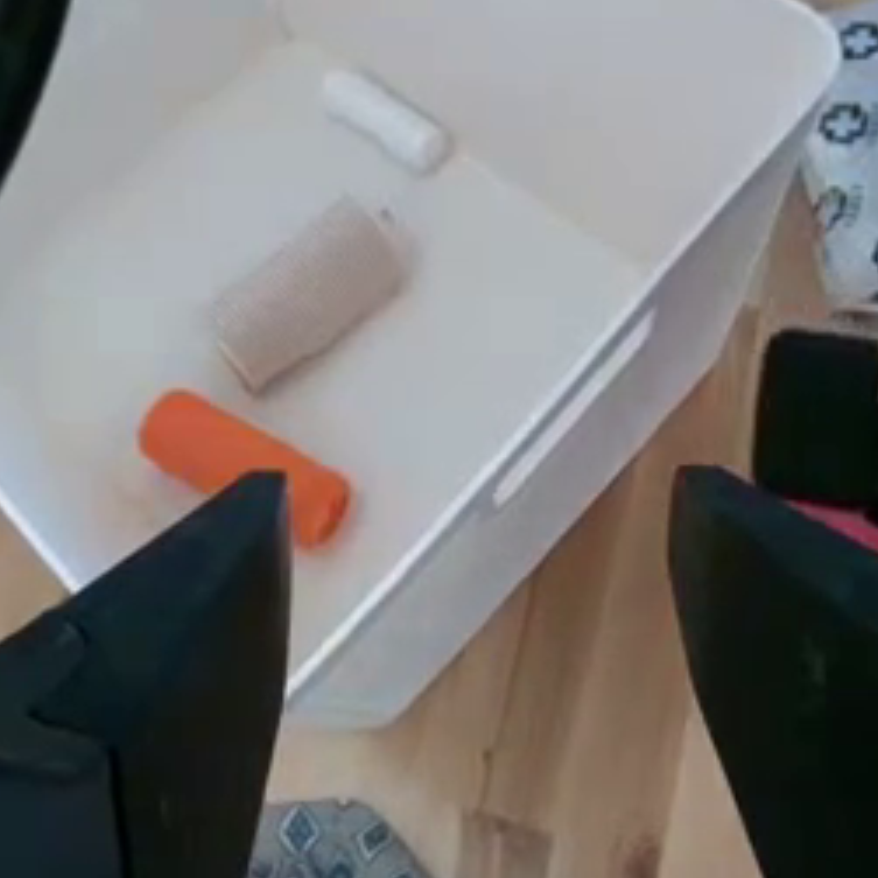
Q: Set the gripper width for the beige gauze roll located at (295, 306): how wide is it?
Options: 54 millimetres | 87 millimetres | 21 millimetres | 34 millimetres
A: 54 millimetres
